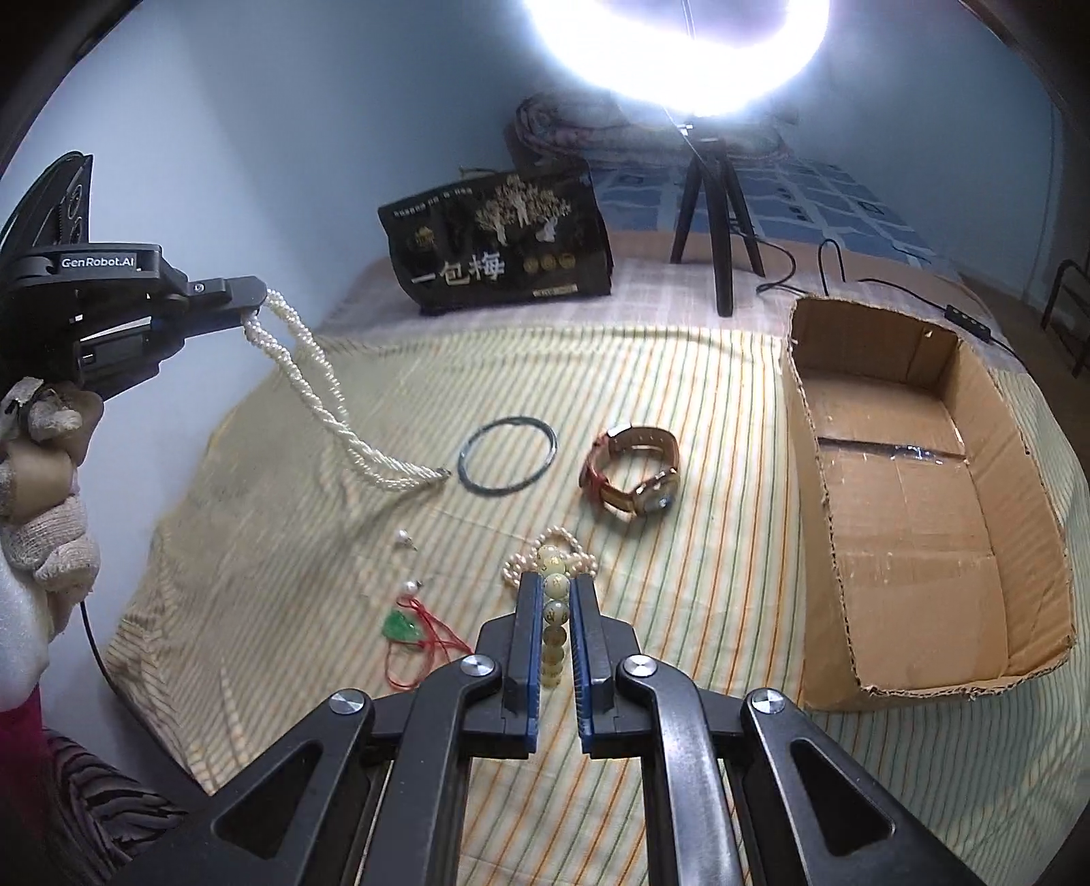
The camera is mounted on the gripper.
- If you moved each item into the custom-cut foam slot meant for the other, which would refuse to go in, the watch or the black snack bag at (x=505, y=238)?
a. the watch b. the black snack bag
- b. the black snack bag
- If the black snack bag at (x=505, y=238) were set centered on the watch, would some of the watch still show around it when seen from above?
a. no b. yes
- a. no
